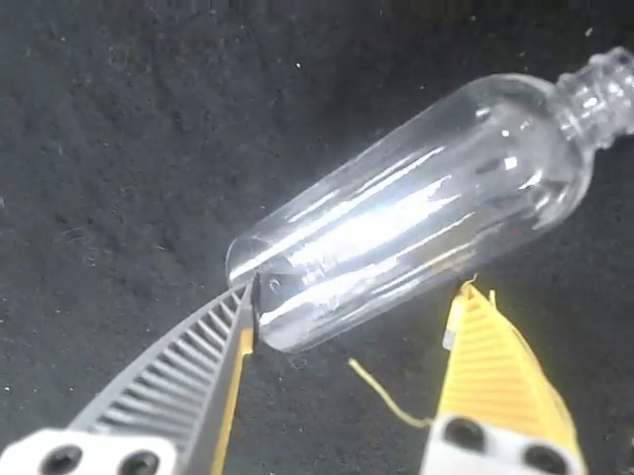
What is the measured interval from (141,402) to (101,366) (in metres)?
0.149

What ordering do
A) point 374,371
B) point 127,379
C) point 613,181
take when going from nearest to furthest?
1. point 127,379
2. point 613,181
3. point 374,371

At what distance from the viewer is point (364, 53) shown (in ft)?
0.440

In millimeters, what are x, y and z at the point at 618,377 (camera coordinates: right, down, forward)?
(103, 48, 147)

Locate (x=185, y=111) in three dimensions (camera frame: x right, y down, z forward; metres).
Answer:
(-0.041, -0.041, 0.155)

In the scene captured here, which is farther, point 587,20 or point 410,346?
point 410,346

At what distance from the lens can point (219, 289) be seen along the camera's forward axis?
0.180m

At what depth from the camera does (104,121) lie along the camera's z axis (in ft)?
0.541

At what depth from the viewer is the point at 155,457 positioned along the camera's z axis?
0.072 meters

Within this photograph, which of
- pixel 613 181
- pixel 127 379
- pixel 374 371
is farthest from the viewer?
pixel 374 371

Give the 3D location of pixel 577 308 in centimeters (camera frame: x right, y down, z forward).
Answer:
(8.7, 2.5, 14.3)

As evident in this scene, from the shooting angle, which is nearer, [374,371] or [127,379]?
[127,379]

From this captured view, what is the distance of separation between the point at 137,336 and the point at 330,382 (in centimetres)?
8.9

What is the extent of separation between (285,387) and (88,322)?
0.096 m

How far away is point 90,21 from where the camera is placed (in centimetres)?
15.2

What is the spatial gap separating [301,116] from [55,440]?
0.109 meters

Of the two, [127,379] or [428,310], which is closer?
[127,379]

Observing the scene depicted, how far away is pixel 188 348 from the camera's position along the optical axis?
0.102 meters

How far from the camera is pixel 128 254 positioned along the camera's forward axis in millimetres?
186

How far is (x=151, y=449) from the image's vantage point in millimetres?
73

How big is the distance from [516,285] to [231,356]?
9.6 centimetres

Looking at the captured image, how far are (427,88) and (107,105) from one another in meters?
0.111

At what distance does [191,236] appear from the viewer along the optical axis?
0.174 metres
